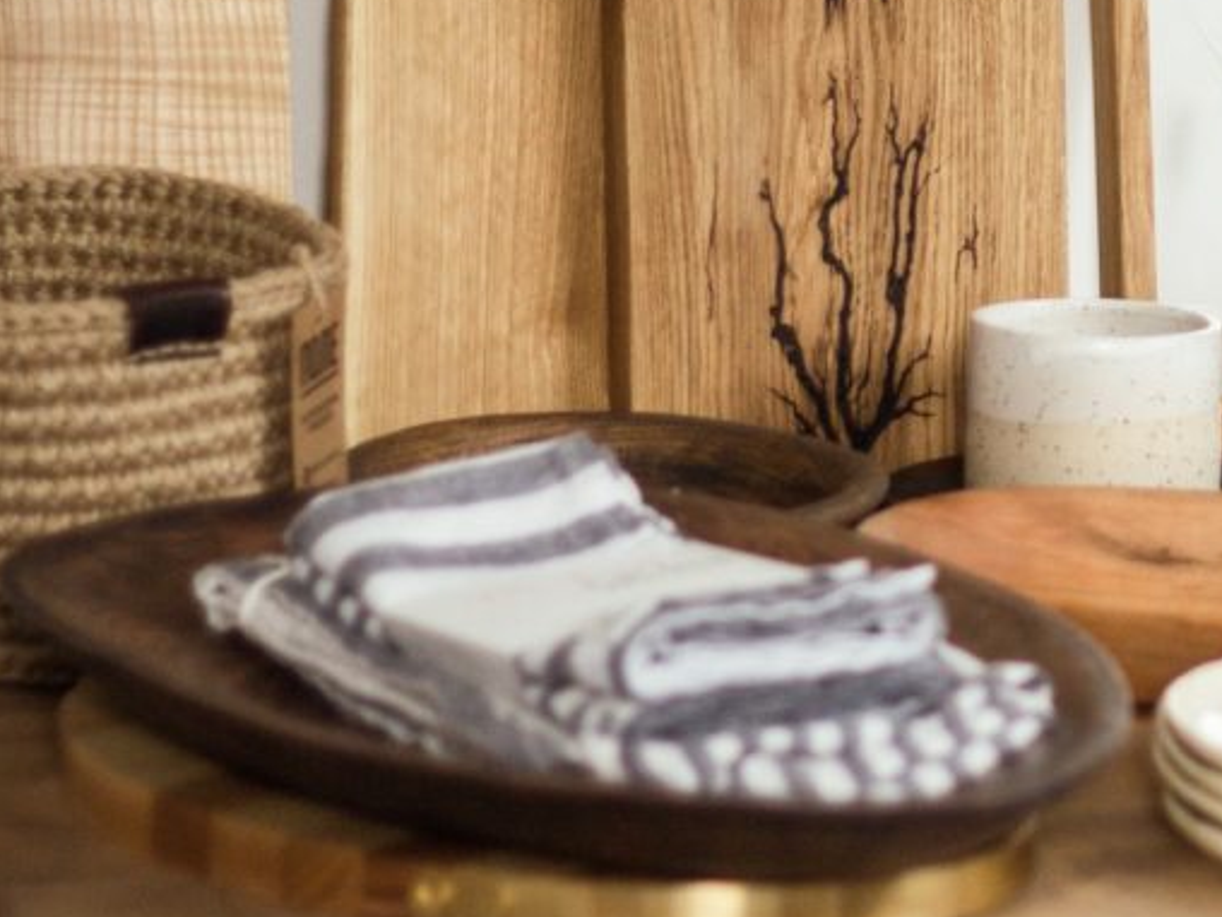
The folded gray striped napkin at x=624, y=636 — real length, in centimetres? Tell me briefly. It's about 26.9 cm long.
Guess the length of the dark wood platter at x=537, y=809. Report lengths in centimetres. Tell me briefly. My estimate is 34.4 cm.
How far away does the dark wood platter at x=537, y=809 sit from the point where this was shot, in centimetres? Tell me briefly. Estimated at 118.0 cm.
